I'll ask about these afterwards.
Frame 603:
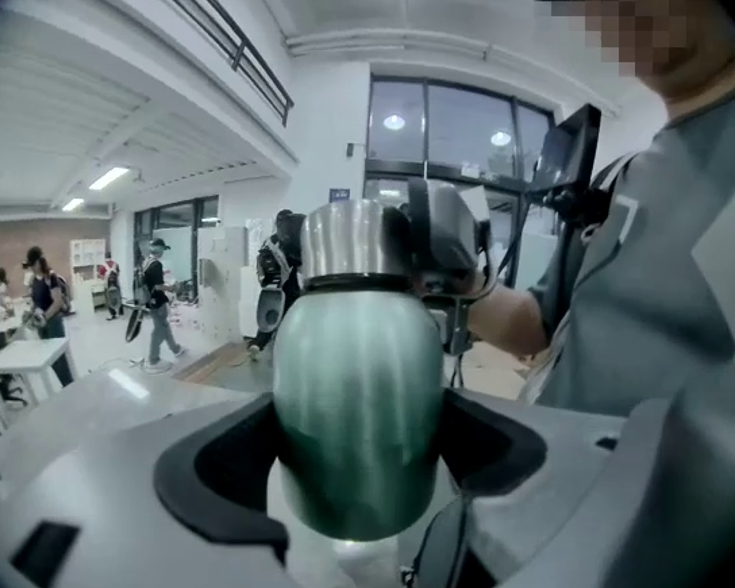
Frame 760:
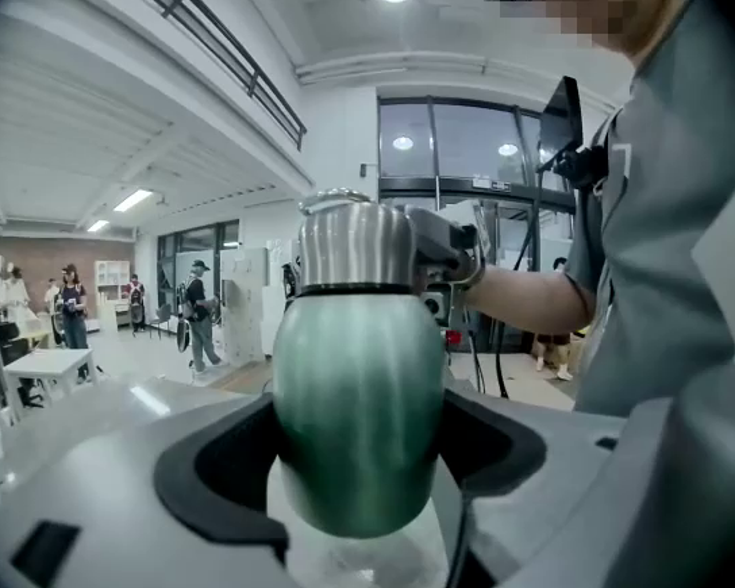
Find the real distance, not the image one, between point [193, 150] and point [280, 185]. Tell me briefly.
Straight-line distance, point [193, 150] to point [280, 185]: 1.18 meters.
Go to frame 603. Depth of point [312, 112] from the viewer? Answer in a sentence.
Measured from the camera, point [312, 112] is 2.54 meters away.
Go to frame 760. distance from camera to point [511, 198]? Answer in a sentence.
Point [511, 198] sits 2.79 meters from the camera.
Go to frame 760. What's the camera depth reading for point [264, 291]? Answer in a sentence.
Looking through the camera, point [264, 291] is about 2.74 meters away.
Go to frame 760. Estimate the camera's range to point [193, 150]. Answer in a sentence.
The range from the camera to point [193, 150] is 1.61 meters.
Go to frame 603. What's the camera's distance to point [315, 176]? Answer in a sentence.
The camera sees point [315, 176] at a depth of 2.74 meters.
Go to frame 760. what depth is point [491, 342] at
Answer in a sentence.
Point [491, 342] appears at a camera distance of 3.13 meters.
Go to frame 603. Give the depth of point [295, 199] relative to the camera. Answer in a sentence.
The range from the camera to point [295, 199] is 2.81 meters.
